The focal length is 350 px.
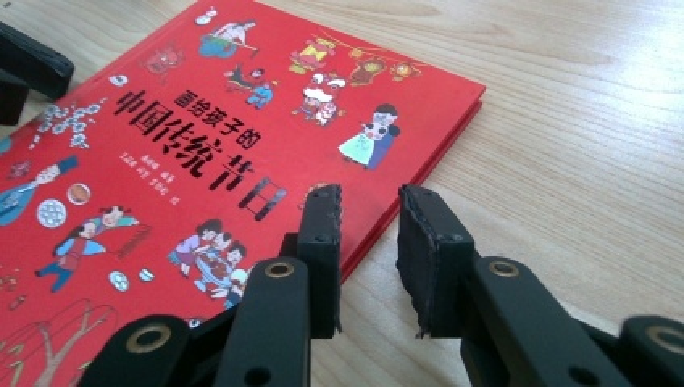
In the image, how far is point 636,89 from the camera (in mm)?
142

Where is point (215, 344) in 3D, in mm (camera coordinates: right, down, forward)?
(-22, 27, 62)

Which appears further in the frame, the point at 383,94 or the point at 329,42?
the point at 329,42

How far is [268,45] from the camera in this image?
0.581 ft

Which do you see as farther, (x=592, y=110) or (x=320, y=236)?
(x=592, y=110)

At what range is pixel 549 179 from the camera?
0.420 feet

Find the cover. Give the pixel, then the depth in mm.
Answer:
[162, 145], 147 mm

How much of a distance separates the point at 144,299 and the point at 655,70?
0.209 metres

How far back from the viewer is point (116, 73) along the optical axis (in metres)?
0.183

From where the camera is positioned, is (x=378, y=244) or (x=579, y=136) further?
(x=579, y=136)

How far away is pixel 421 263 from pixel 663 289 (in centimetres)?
8.3

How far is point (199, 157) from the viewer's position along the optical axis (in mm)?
138

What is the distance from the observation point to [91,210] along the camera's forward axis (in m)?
0.128

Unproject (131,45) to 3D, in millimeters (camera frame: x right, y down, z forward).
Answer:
(-131, -92, 218)

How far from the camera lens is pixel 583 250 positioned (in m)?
0.113

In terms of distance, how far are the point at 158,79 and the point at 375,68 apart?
108 millimetres

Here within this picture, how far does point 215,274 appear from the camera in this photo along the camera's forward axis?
3.95 inches

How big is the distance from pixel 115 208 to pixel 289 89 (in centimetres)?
8.5
